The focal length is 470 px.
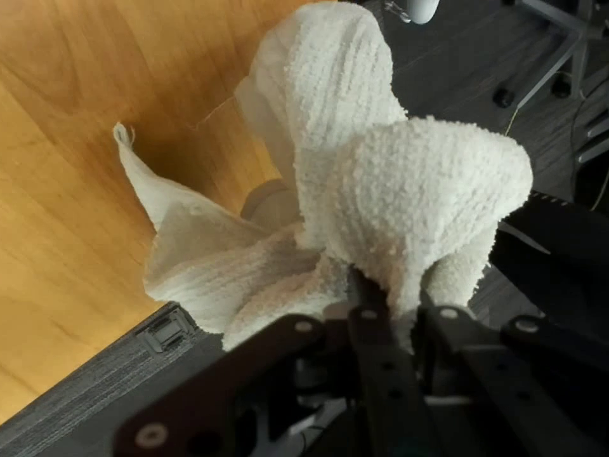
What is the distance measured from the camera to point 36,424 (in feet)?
4.512

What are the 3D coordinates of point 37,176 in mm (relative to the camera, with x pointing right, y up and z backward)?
(-163, 32, -283)

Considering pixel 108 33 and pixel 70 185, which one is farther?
pixel 70 185

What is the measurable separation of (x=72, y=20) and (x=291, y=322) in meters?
0.235

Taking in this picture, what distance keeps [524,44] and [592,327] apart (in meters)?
1.149

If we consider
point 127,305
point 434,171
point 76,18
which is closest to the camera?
point 434,171

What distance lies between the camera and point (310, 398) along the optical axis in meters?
0.122

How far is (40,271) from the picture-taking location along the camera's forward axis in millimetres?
309

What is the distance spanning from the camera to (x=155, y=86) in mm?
298

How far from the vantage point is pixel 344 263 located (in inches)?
6.32

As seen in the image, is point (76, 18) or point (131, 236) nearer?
point (76, 18)

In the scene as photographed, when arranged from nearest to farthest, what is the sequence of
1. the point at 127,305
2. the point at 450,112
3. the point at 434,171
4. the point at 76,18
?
the point at 434,171 < the point at 76,18 < the point at 127,305 < the point at 450,112

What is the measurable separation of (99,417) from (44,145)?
1.469 meters

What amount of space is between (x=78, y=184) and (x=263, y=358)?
24.3 cm

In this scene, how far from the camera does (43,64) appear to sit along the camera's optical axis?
261 millimetres

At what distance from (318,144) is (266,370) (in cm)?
9.0

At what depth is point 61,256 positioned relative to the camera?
31.3cm

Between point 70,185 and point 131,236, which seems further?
point 131,236

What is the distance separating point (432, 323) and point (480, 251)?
46 mm

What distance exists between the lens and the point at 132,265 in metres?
0.345

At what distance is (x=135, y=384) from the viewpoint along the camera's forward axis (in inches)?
59.83

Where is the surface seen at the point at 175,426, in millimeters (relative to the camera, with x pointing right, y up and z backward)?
(-24, -37, -86)

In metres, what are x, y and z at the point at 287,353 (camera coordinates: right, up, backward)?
(-0.004, -0.029, -0.109)
